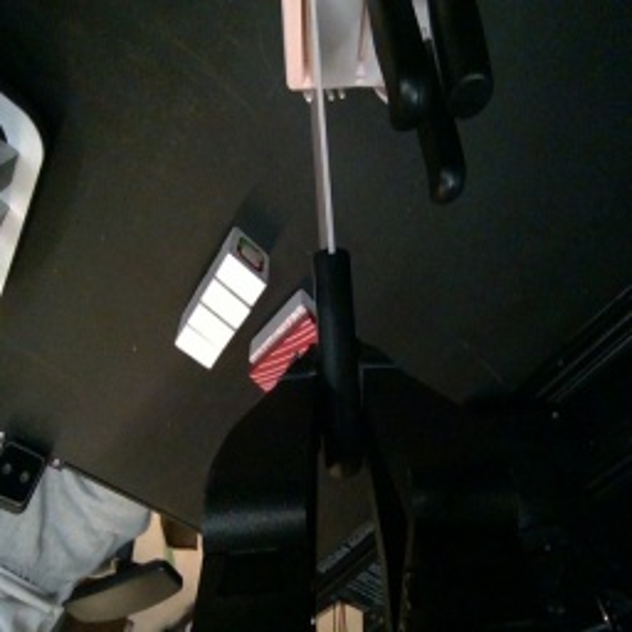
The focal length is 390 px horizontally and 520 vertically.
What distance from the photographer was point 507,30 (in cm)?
26.6

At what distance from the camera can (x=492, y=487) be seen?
0.235 ft

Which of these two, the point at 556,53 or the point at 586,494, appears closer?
the point at 556,53

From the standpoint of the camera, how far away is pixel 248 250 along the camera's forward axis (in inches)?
12.45

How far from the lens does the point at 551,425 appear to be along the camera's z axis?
444 millimetres

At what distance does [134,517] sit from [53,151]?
57.6 cm

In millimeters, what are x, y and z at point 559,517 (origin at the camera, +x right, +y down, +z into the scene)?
(253, 160, 402)

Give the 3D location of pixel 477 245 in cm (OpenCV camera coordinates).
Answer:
(14.1, -4.5, 34.1)

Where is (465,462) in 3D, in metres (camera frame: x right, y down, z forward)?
(0.028, 0.021, 0.074)

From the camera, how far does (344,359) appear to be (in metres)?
0.116

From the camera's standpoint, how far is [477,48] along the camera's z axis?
0.402 feet

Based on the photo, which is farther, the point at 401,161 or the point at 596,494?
the point at 596,494

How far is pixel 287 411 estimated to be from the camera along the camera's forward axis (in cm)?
9.5

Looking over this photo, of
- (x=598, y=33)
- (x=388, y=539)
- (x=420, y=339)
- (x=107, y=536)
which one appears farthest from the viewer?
(x=107, y=536)

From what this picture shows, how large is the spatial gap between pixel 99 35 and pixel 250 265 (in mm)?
154

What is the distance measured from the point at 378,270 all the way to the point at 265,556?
0.292m

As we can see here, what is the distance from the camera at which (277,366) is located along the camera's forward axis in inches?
14.09

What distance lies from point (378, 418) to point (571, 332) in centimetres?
38.4

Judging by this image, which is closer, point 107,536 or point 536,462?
point 536,462

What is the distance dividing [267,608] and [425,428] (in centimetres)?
4.2

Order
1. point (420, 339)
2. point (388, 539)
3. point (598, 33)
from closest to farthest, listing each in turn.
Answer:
point (388, 539)
point (598, 33)
point (420, 339)

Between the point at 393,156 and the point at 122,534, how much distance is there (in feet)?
2.380

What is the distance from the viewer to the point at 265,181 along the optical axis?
308 mm
